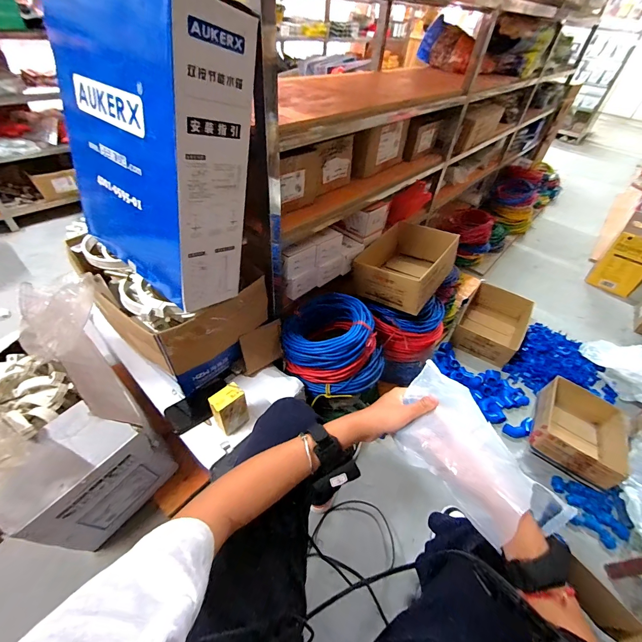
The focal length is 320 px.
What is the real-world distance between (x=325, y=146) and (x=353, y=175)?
0.179 m

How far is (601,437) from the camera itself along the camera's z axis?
3.297 feet

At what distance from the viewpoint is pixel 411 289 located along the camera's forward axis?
86.3 centimetres

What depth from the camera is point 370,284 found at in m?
0.926

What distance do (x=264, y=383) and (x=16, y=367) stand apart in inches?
20.58

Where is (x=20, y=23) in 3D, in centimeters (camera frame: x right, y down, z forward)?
(-123.8, -122.7, 129.9)

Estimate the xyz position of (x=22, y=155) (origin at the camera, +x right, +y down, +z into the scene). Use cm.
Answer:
(-134.4, -74.3, 141.8)

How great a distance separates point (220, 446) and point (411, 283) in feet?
2.035

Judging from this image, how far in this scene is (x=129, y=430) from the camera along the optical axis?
650mm

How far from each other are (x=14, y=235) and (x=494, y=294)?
7.347 feet

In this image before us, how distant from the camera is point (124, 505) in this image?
2.385ft

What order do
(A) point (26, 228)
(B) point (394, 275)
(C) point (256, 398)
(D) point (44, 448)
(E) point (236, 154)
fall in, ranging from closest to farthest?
(E) point (236, 154) < (D) point (44, 448) < (C) point (256, 398) < (B) point (394, 275) < (A) point (26, 228)

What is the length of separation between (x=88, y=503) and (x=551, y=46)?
7.663 feet

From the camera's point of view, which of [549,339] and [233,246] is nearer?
[233,246]

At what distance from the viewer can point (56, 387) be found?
0.635 metres

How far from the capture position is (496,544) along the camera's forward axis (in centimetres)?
34.8

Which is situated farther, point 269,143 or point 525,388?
point 525,388

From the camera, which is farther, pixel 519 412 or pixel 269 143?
pixel 519 412

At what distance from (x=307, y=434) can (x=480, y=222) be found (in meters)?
1.567

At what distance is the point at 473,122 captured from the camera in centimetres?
113.5

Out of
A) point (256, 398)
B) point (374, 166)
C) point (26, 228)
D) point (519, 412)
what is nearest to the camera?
point (256, 398)

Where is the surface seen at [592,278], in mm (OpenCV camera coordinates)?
(1390, -217, 1616)

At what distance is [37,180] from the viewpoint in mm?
1564
